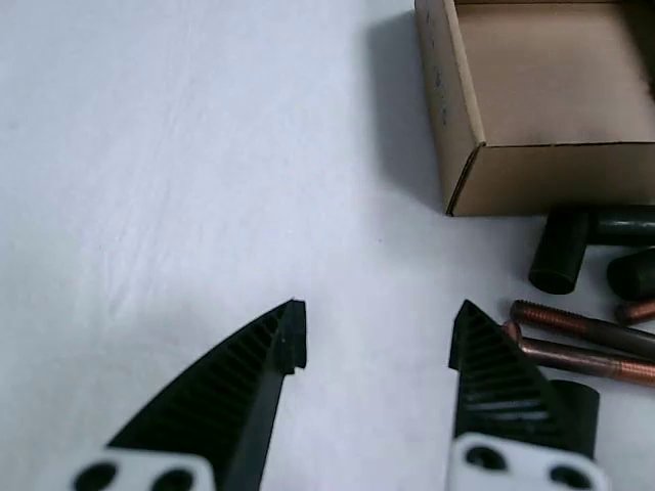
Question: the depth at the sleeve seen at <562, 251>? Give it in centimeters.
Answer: Close to 18.9 centimeters.

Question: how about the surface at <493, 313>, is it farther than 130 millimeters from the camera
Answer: yes

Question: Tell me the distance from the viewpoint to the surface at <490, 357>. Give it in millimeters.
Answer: About 104 millimeters.

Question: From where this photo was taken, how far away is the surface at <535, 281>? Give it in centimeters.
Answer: Depth: 19.5 centimeters.

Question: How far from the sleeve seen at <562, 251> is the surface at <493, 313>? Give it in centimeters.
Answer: It's about 3.7 centimeters.

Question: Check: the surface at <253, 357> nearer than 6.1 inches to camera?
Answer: yes

